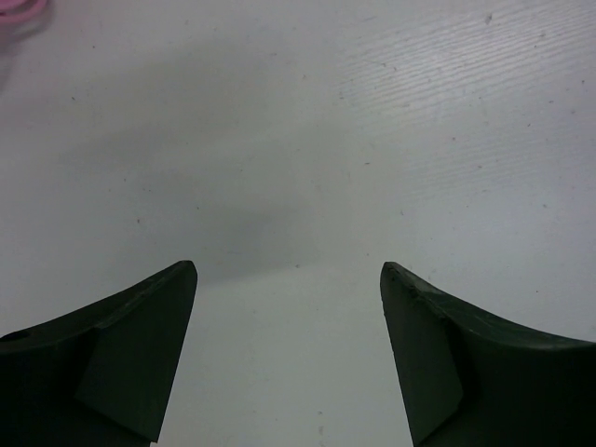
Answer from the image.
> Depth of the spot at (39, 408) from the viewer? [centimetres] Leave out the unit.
6.2
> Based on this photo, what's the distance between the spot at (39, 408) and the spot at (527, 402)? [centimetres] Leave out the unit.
8.2
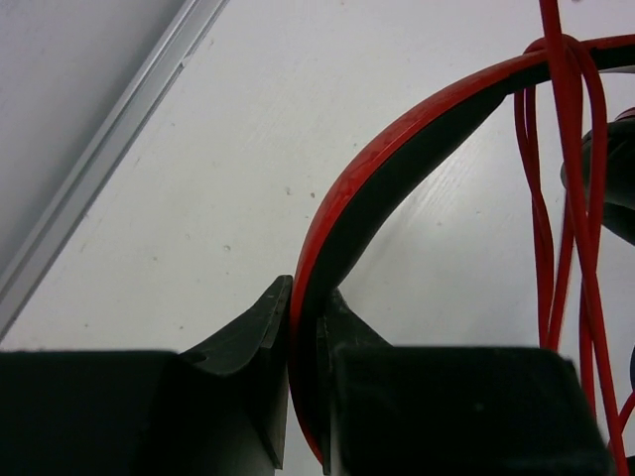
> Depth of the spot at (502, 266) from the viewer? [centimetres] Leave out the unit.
38.9
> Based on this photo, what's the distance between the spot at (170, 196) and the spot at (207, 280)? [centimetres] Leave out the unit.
10.2
